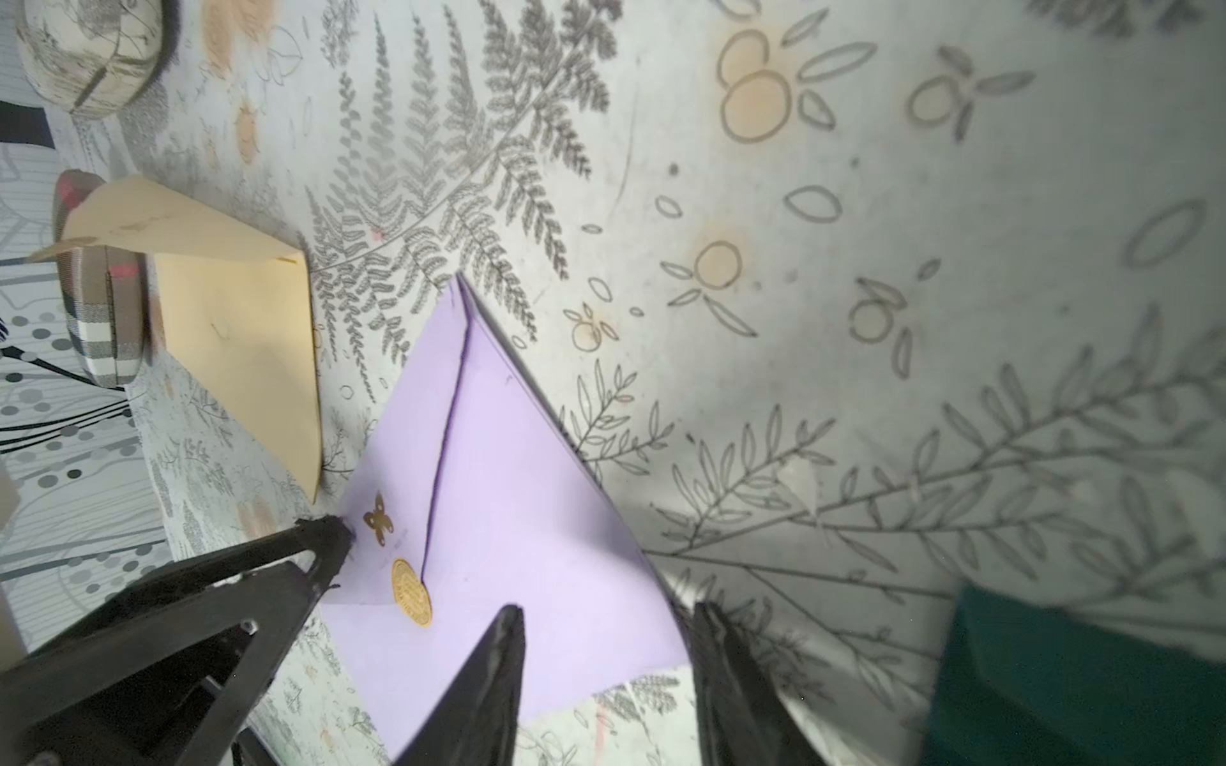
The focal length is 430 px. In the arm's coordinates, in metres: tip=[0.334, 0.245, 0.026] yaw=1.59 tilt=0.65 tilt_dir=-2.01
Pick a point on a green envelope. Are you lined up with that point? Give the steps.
Green envelope: pixel (1053, 690)
Where the gripper would land if it went straight down: (638, 596)
Error right in the picture ≈ 0.070 m
Error up in the picture ≈ 0.018 m, after correcting for the viewing angle (in raw pixels, the point is below the landing spot)
Picture right, in the arm's axes = (cos(yaw), sin(yaw)) = (cos(1.59), sin(1.59)) = (-0.019, 1.000)
Picture up, in the arm's axes = (-sin(yaw), cos(yaw)) = (-1.000, -0.019)
Move = error right × picture right + error up × picture up = 0.070 × (-0.019, 1.000) + 0.018 × (-1.000, -0.019) = (-0.019, 0.070) m
New position = tip + move = (0.334, 0.245) + (-0.019, 0.070) = (0.315, 0.315) m
Distance to move = √((-0.019)² + 0.070²) = 0.073 m
Lined up (within 0.02 m)? 0.073 ≥ 0.02, so no
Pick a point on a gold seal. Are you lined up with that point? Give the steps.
Gold seal: pixel (410, 594)
Where the gripper would land if it went straight down: (638, 596)
Error right in the picture ≈ -0.105 m
Error up in the picture ≈ -0.043 m
Picture right, in the arm's axes = (cos(yaw), sin(yaw)) = (cos(1.59), sin(1.59)) = (-0.019, 1.000)
Picture up, in the arm's axes = (-sin(yaw), cos(yaw)) = (-1.000, -0.019)
Move = error right × picture right + error up × picture up = -0.105 × (-0.019, 1.000) + (-0.043) × (-1.000, -0.019) = (0.045, -0.104) m
New position = tip + move = (0.334, 0.245) + (0.045, -0.104) = (0.379, 0.141) m
Distance to move = √(0.045² + (-0.104)²) = 0.113 m
Lined up (within 0.02 m)? 0.113 ≥ 0.02, so no
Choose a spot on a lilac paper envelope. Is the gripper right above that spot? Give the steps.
Lilac paper envelope: pixel (525, 535)
Where the gripper would land if it went straight down: (638, 596)
Error right in the picture ≈ -0.037 m
Error up in the picture ≈ 0.004 m
Picture right, in the arm's axes = (cos(yaw), sin(yaw)) = (cos(1.59), sin(1.59)) = (-0.019, 1.000)
Picture up, in the arm's axes = (-sin(yaw), cos(yaw)) = (-1.000, -0.019)
Move = error right × picture right + error up × picture up = -0.037 × (-0.019, 1.000) + 0.004 × (-1.000, -0.019) = (-0.003, -0.037) m
New position = tip + move = (0.334, 0.245) + (-0.003, -0.037) = (0.331, 0.208) m
Distance to move = √((-0.003)² + (-0.037)²) = 0.037 m
Lined up (within 0.02 m)? 0.037 ≥ 0.02, so no
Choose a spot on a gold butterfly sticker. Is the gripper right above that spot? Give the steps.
Gold butterfly sticker: pixel (377, 519)
Where the gripper would land if it went straight down: (638, 596)
Error right in the picture ≈ -0.122 m
Error up in the picture ≈ -0.018 m, after correcting for the viewing angle (in raw pixels, the point is above the landing spot)
Picture right, in the arm's axes = (cos(yaw), sin(yaw)) = (cos(1.59), sin(1.59)) = (-0.019, 1.000)
Picture up, in the arm's axes = (-sin(yaw), cos(yaw)) = (-1.000, -0.019)
Move = error right × picture right + error up × picture up = -0.122 × (-0.019, 1.000) + (-0.018) × (-1.000, -0.019) = (0.020, -0.122) m
New position = tip + move = (0.334, 0.245) + (0.020, -0.122) = (0.354, 0.123) m
Distance to move = √(0.020² + (-0.122)²) = 0.124 m
Lined up (within 0.02 m)? 0.124 ≥ 0.02, so no
